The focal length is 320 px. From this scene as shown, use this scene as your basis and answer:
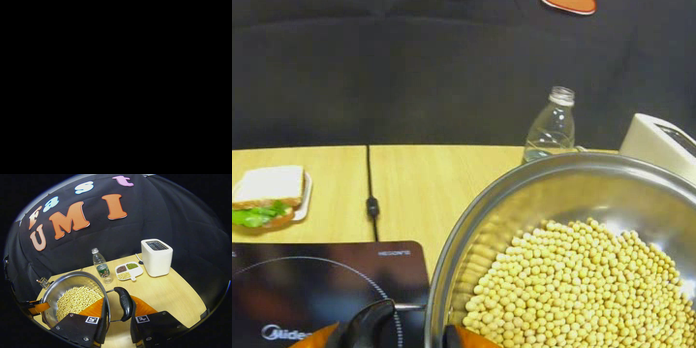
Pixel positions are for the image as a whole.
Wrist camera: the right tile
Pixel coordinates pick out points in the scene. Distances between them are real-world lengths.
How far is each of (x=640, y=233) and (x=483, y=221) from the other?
0.177 m

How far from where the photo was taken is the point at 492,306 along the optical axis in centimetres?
18.8

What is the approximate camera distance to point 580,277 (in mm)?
226

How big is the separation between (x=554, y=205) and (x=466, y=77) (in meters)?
0.474

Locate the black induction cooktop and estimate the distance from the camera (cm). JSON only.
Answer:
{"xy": [236, 300], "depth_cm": 21.9}

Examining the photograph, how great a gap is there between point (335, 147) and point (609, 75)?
71.4 centimetres

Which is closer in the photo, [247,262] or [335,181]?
[247,262]

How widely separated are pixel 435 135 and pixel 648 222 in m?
0.553

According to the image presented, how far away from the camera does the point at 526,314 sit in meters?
0.190

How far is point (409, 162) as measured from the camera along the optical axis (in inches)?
24.10

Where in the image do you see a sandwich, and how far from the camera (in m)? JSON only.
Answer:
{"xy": [267, 189], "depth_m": 0.397}

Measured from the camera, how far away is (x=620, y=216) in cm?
26.5

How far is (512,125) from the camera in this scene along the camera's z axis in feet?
2.490

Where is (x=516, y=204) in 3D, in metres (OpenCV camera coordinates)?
(0.040, 0.024, 0.226)

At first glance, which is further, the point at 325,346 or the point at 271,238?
the point at 271,238

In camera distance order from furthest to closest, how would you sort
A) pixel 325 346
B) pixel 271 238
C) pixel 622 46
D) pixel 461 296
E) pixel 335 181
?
pixel 622 46
pixel 335 181
pixel 271 238
pixel 461 296
pixel 325 346

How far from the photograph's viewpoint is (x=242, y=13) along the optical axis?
0.426 metres

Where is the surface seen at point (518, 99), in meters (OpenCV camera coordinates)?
(0.134, -0.199, 0.711)

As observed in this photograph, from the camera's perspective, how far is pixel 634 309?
0.200m
